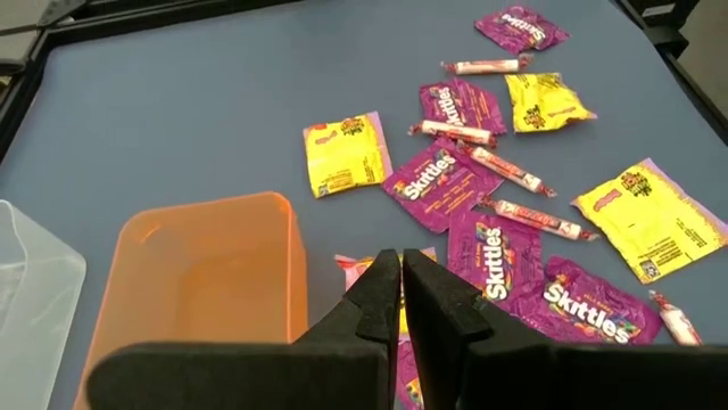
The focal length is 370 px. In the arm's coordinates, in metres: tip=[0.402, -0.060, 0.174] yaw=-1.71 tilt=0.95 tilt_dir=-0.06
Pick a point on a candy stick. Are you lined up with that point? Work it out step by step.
Candy stick: pixel (516, 212)
Where the gripper would land if it went straight down: (408, 377)
Gap right in the image ≈ 0.095 m
Gap up in the image ≈ 0.120 m
Image right, in the arm's axes = (cos(yaw), sin(yaw)) = (cos(-1.71), sin(-1.71)) = (-0.139, -0.990)
Image up, in the arm's axes = (-sin(yaw), cos(yaw)) = (0.990, -0.139)
Move = gap right * image right + gap up * image up = 0.095 * (-0.139, -0.990) + 0.120 * (0.990, -0.139) = (0.106, -0.111) m
Goal = tip + move = (0.402, -0.060) + (0.106, -0.111) = (0.508, -0.171) m
Length of the move = sqrt(0.106^2 + (-0.111)^2) = 0.153 m
Lined up (within 0.02 m)? 0.153 >= 0.02, so no
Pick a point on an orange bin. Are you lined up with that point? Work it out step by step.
Orange bin: pixel (206, 285)
Where the gripper would land if it went straight down: (408, 377)
Gap right in the image ≈ -0.164 m
Gap up in the image ≈ 0.073 m
Image right, in the arm's axes = (cos(yaw), sin(yaw)) = (cos(-1.71), sin(-1.71)) = (-0.139, -0.990)
Image up, in the arm's axes = (-sin(yaw), cos(yaw)) = (0.990, -0.139)
Move = gap right * image right + gap up * image up = -0.164 * (-0.139, -0.990) + 0.073 * (0.990, -0.139) = (0.095, 0.152) m
Goal = tip + move = (0.402, -0.060) + (0.095, 0.152) = (0.497, 0.092) m
Length of the move = sqrt(0.095^2 + 0.152^2) = 0.179 m
Lined up (within 0.02 m)? 0.179 >= 0.02, so no
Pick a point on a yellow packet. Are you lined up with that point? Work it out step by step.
Yellow packet: pixel (663, 231)
Where the gripper would land if it went straight down: (408, 377)
Gap right in the image ≈ 0.199 m
Gap up in the image ≈ 0.095 m
Image right, in the arm's axes = (cos(yaw), sin(yaw)) = (cos(-1.71), sin(-1.71)) = (-0.139, -0.990)
Image up, in the arm's axes = (-sin(yaw), cos(yaw)) = (0.990, -0.139)
Move = gap right * image right + gap up * image up = 0.199 * (-0.139, -0.990) + 0.095 * (0.990, -0.139) = (0.066, -0.210) m
Goal = tip + move = (0.402, -0.060) + (0.066, -0.210) = (0.468, -0.270) m
Length of the move = sqrt(0.066^2 + (-0.210)^2) = 0.220 m
Lined up (within 0.02 m)? 0.220 >= 0.02, so no
